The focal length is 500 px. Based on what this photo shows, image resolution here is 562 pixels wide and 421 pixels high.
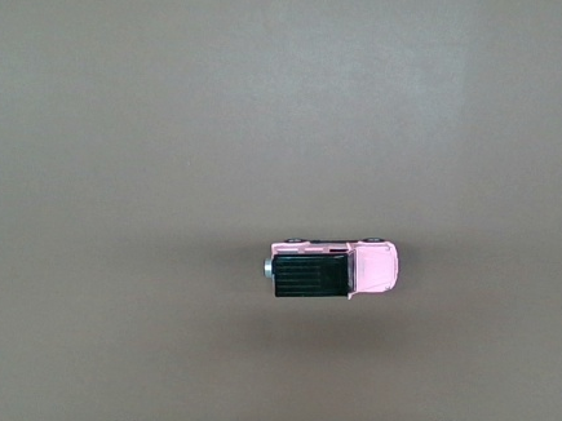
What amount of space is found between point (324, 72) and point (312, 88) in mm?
19

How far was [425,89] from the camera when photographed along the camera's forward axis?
0.485m

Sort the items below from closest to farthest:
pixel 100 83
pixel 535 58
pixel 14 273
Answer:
1. pixel 535 58
2. pixel 100 83
3. pixel 14 273

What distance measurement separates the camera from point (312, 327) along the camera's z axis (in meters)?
0.527

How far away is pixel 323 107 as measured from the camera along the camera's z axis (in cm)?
49.8

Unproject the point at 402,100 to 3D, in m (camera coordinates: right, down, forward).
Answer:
(0.119, -0.107, 0.489)

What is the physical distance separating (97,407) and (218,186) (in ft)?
0.953

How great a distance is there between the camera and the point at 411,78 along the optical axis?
0.485 meters

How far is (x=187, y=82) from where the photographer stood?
511mm

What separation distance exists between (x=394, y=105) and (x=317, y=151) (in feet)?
0.289

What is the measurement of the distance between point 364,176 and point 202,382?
287mm

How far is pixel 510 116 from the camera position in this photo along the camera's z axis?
18.84 inches

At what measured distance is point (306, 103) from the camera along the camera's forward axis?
19.68 inches

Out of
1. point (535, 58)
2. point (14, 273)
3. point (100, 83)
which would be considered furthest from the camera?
point (14, 273)

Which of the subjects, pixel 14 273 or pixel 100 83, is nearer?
pixel 100 83

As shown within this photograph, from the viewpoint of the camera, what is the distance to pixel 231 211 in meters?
0.521

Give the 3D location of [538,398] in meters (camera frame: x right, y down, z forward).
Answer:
(0.278, 0.203, 0.508)

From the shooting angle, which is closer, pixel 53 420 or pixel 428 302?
pixel 428 302

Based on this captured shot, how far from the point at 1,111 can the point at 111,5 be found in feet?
0.517

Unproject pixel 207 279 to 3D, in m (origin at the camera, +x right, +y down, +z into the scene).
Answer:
(-0.077, 0.074, 0.534)

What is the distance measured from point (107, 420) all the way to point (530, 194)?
0.520 meters

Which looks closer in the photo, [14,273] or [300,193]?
[300,193]

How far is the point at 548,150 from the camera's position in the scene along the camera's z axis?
478 millimetres
